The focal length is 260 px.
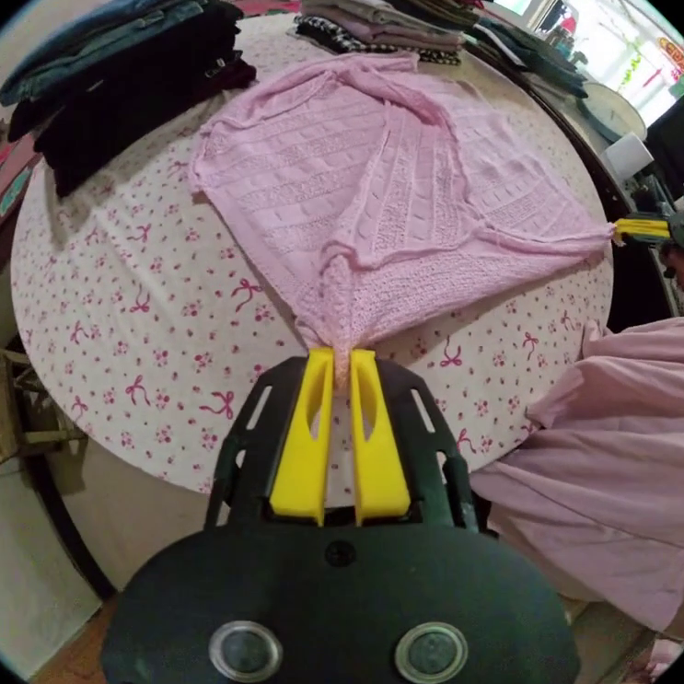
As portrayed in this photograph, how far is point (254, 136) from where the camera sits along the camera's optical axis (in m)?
0.311

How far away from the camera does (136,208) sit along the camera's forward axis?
273 millimetres

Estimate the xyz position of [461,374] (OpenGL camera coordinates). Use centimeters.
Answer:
(14.0, -3.6, -28.3)

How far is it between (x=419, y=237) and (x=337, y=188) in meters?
0.121

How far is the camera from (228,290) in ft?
0.880

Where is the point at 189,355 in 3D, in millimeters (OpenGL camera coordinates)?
(-164, -13, -251)

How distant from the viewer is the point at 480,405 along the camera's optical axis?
279 millimetres

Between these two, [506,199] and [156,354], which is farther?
[506,199]

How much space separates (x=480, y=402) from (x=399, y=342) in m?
0.126

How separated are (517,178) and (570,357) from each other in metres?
0.332

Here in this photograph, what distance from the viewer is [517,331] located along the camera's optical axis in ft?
0.997

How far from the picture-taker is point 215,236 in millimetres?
278

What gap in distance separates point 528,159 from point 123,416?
31.89 inches

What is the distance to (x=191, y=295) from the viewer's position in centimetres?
26.2

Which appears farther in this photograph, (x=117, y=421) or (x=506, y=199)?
(x=506, y=199)

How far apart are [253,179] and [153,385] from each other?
284 mm

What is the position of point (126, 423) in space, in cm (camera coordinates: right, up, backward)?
(-24.8, -9.0, -22.8)

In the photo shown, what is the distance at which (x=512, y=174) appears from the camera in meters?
0.358

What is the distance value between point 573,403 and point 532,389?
0.239ft

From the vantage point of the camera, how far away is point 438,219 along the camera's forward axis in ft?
1.008
